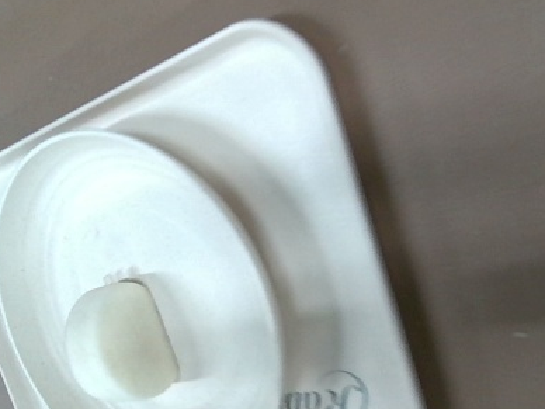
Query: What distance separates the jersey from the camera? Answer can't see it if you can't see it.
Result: can't see it
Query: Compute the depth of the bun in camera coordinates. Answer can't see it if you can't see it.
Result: Around 28.5cm.
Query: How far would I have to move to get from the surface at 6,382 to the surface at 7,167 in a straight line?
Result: Around 15.9cm.
